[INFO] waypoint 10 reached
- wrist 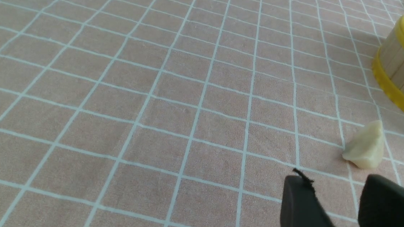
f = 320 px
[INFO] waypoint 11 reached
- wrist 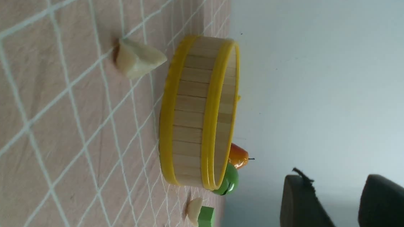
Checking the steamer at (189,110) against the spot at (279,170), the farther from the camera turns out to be the spot at (279,170).
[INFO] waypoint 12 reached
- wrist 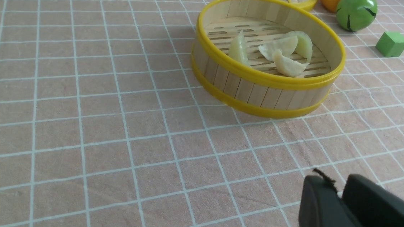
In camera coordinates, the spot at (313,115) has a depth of 19 inches.
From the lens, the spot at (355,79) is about 23 inches away.
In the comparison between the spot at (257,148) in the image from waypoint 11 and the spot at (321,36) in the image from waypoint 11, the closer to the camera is the spot at (321,36) in the image from waypoint 11.
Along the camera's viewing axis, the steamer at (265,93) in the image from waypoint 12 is 17 inches out.
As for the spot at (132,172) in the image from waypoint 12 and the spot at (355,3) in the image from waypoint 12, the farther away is the spot at (355,3) in the image from waypoint 12.
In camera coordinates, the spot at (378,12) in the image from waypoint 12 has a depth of 32 inches.
